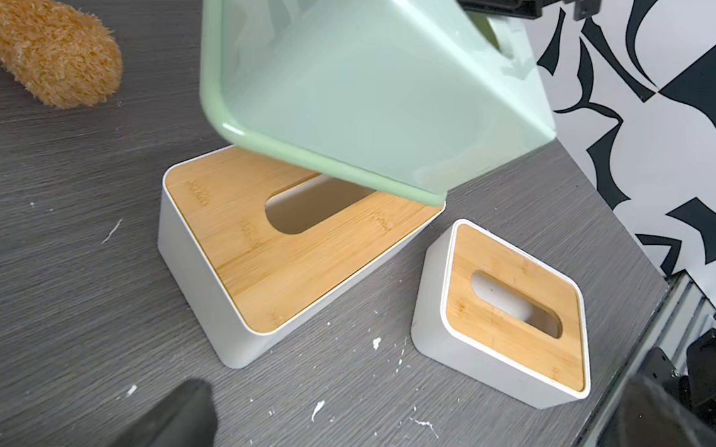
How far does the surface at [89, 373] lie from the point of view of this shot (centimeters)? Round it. 33 cm
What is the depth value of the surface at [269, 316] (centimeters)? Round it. 29 cm
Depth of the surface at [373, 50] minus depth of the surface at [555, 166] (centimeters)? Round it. -53 cm
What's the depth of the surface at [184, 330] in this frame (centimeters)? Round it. 36 cm
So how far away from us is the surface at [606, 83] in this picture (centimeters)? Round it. 70 cm
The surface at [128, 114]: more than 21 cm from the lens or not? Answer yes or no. yes
